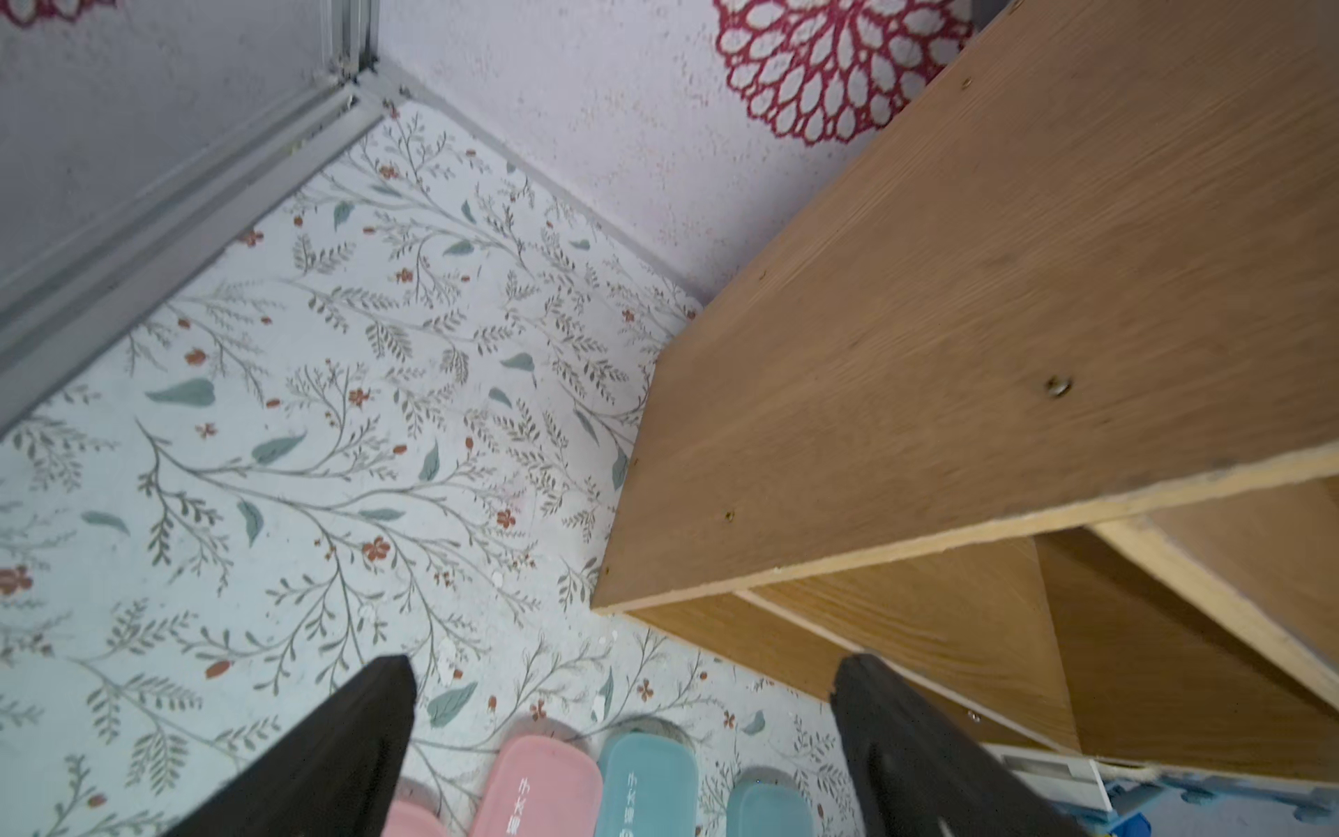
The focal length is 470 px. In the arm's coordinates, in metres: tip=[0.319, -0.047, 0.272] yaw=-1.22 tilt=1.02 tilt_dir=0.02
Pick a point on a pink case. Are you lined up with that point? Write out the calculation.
Pink case: pixel (546, 786)
Going straight down, the gripper lands at: (441, 671)
Offset right in the picture ≈ 0.070 m
Offset up in the picture ≈ -0.061 m
Picture right, in the arm's axes = (cos(yaw), sin(yaw)) = (cos(-1.22), sin(-1.22)) = (0.344, -0.939)
Picture up, in the arm's axes = (-sin(yaw), cos(yaw)) = (0.939, 0.344)
Move = offset right × picture right + offset up × picture up = 0.070 × (0.344, -0.939) + (-0.061) × (0.939, 0.344) = (-0.033, -0.087) m
Goal = tip + move = (0.319, -0.047) + (-0.033, -0.087) = (0.286, -0.134) m
Distance to move = √((-0.033)² + (-0.087)²) = 0.093 m
Lined up (within 0.02 m)? 0.093 ≥ 0.02, so no
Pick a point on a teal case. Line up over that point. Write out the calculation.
Teal case: pixel (648, 806)
Going straight down, the gripper lands at: (441, 671)
Offset right in the picture ≈ 0.144 m
Offset up in the picture ≈ -0.077 m
Picture right, in the arm's axes = (cos(yaw), sin(yaw)) = (cos(-1.22), sin(-1.22)) = (0.344, -0.939)
Picture up, in the arm's axes = (-sin(yaw), cos(yaw)) = (0.939, 0.344)
Move = offset right × picture right + offset up × picture up = 0.144 × (0.344, -0.939) + (-0.077) × (0.939, 0.344) = (-0.023, -0.162) m
Goal = tip + move = (0.319, -0.047) + (-0.023, -0.162) = (0.296, -0.209) m
Distance to move = √((-0.023)² + (-0.162)²) = 0.164 m
Lined up before moving (within 0.02 m)? 0.164 ≥ 0.02, so no
